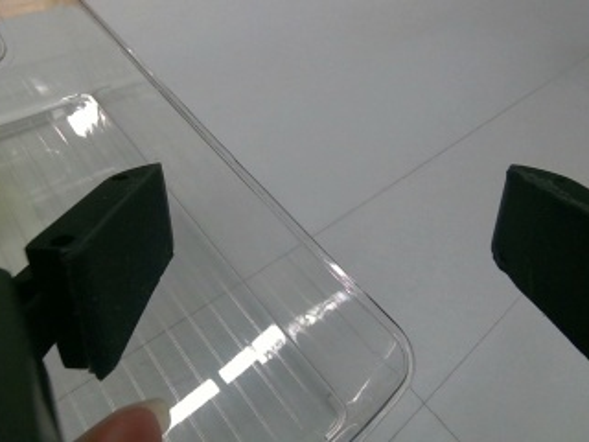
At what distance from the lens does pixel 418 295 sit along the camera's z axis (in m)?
0.19

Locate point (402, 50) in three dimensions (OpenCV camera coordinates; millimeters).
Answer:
(91, -144, 334)

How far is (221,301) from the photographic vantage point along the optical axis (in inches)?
7.18

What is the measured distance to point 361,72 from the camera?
12.10 inches

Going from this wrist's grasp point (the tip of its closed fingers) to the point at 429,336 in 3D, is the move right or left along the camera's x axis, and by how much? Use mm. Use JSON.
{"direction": "right", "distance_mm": 54}

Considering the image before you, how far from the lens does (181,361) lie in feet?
0.54

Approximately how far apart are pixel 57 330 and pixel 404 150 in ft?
0.75

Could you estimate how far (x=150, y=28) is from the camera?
0.32 meters

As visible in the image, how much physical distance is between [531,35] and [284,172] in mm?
312

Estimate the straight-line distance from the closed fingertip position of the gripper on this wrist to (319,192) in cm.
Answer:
12.1

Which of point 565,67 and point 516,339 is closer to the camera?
point 516,339

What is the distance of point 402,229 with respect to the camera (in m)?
0.22

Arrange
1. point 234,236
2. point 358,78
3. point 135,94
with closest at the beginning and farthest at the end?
point 234,236, point 135,94, point 358,78

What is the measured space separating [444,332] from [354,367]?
48 millimetres

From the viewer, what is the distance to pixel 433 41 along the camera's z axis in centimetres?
35.0

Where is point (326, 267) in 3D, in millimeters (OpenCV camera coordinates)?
(16, 23, 198)

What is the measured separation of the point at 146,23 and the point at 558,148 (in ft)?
1.08

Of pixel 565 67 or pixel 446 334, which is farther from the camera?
pixel 565 67

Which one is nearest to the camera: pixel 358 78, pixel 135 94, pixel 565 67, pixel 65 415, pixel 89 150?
pixel 65 415

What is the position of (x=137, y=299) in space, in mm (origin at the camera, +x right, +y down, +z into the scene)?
(-33, 16, 84)

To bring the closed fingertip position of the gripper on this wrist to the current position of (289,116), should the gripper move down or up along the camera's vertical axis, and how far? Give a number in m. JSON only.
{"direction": "up", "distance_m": 0.065}

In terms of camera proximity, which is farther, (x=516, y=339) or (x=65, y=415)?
(x=516, y=339)

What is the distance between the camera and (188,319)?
0.17 metres

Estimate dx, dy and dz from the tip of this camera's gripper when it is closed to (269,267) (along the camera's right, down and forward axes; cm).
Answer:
(-2.0, 2.7, 8.7)

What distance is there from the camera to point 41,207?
0.20m

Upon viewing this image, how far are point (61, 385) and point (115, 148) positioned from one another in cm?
13.3

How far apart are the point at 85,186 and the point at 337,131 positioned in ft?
0.50
